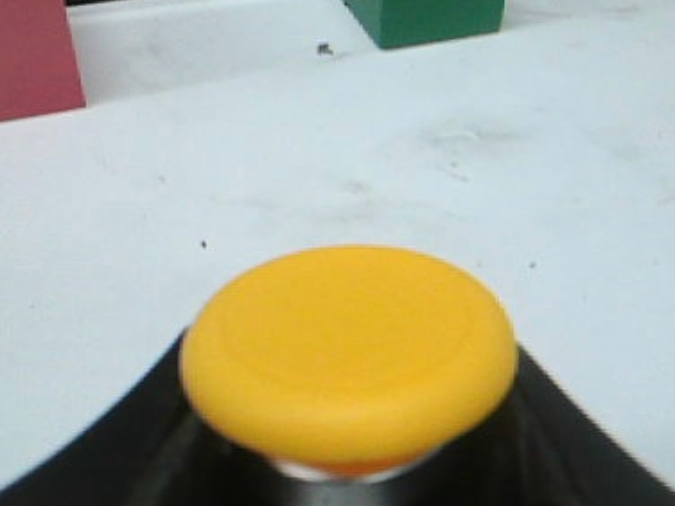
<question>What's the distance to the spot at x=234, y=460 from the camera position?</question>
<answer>9.6 cm</answer>
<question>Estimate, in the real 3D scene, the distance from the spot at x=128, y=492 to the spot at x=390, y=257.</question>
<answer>4.7 cm</answer>
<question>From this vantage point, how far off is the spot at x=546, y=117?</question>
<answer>28.2 cm</answer>
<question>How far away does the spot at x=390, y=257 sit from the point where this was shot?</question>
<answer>11.3 cm</answer>
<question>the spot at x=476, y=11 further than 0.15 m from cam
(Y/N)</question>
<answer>Y</answer>
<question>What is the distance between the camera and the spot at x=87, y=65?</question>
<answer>30.0 cm</answer>
